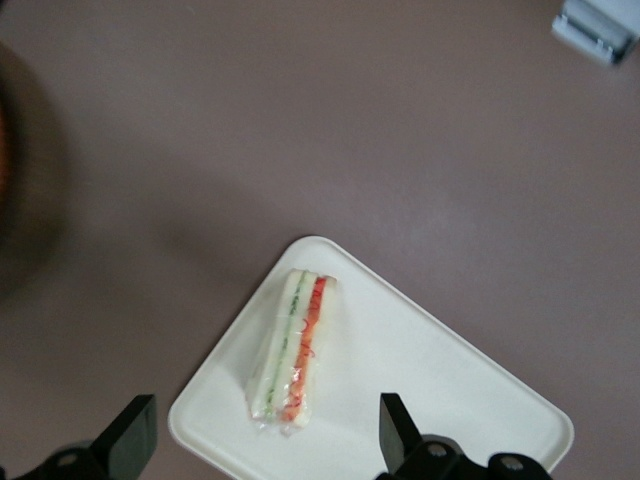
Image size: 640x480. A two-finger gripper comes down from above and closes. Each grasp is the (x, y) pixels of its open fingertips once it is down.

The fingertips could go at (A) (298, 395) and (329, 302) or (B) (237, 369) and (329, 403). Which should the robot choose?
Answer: B

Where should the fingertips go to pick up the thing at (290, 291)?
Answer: [[247, 351], [332, 371]]

